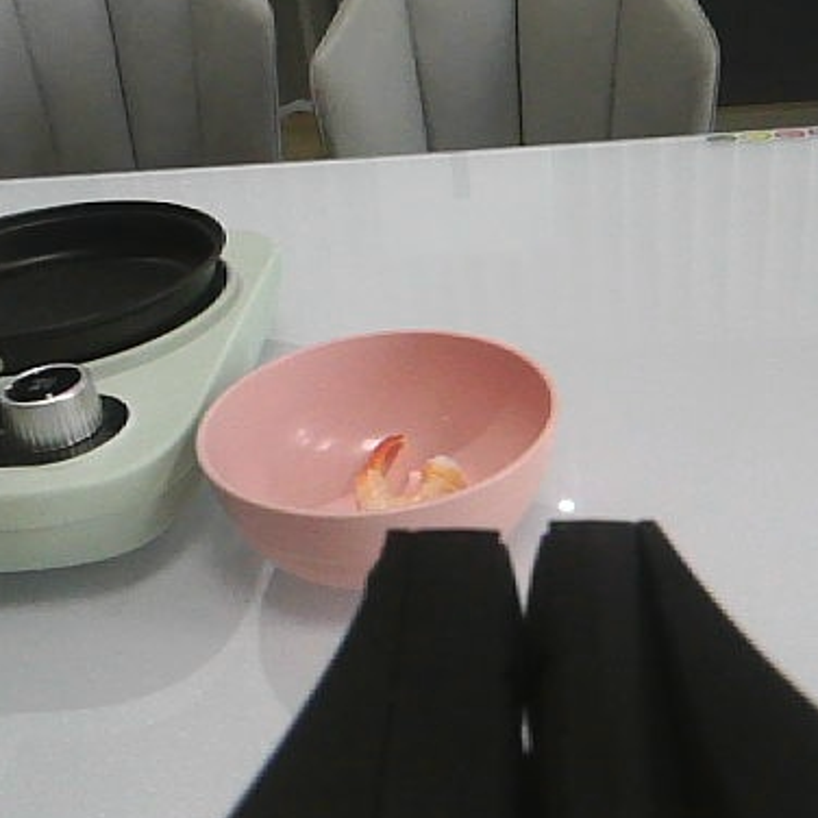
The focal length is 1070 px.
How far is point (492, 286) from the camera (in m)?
0.643
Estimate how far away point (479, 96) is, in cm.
133.3
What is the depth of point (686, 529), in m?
0.417
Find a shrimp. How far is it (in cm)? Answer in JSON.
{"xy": [440, 477], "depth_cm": 42.8}
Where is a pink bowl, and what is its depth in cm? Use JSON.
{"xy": [283, 440], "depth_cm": 43.2}
